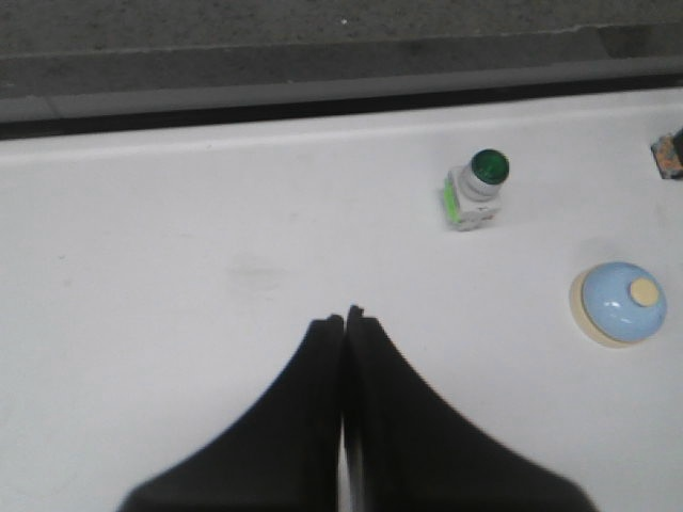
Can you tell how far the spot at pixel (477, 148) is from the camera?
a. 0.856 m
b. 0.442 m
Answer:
b
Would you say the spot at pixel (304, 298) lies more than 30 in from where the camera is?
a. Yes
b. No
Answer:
b
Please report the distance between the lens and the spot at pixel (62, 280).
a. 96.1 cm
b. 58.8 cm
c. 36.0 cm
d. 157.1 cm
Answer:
c
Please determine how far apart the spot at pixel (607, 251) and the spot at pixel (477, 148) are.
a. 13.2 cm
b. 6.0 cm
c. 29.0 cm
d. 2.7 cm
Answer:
a
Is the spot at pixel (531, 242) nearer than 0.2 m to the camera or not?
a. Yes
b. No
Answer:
b
